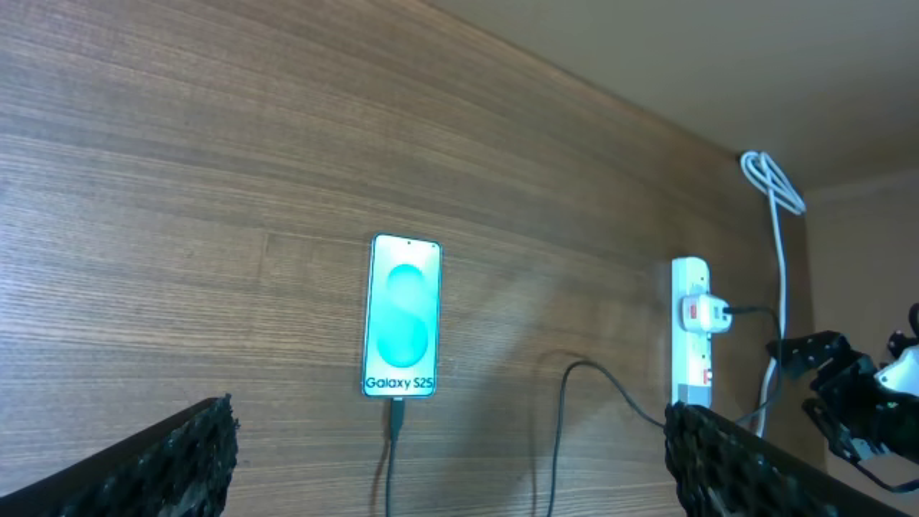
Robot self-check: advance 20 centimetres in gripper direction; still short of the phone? yes
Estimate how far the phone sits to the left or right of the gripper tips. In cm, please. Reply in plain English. 5.2 centimetres left, approximately.
